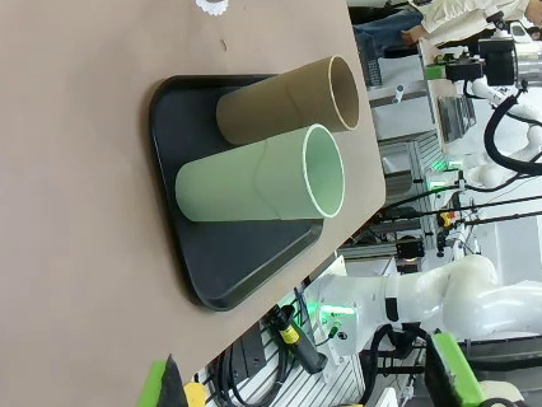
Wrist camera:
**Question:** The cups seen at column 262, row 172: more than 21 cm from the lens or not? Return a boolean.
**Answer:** True

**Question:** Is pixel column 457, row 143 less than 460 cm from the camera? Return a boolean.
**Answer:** True

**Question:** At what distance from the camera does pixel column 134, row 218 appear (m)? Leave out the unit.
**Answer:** 0.42

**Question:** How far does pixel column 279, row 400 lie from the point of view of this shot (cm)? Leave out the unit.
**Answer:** 85

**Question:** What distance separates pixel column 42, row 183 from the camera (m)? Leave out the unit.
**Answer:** 0.34

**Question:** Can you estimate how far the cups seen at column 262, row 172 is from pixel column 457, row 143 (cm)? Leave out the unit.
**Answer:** 196

